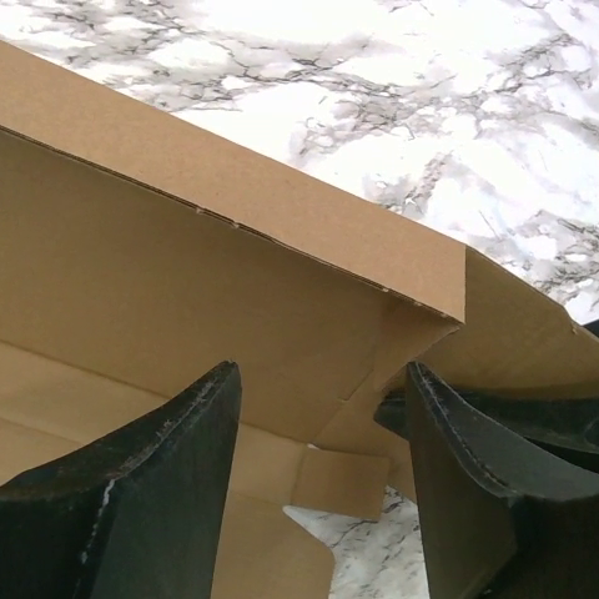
[request] Please say distance from gripper finger tip until the box at (71, 252).
[reply] The straight-line distance between the gripper tips and the box at (71, 252) is 0.081 m.
